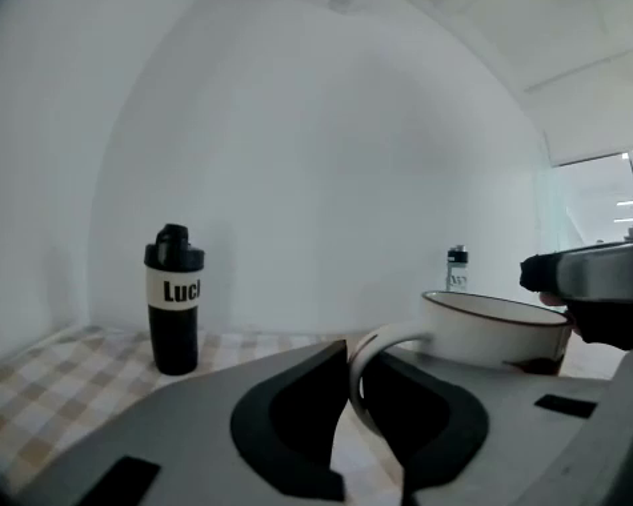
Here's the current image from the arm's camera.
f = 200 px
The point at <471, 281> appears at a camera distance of 662 millimeters.
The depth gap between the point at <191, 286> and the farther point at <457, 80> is 363 millimeters.
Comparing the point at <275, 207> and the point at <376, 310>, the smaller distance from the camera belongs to the point at <275, 207>.
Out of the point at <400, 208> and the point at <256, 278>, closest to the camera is the point at <256, 278>.
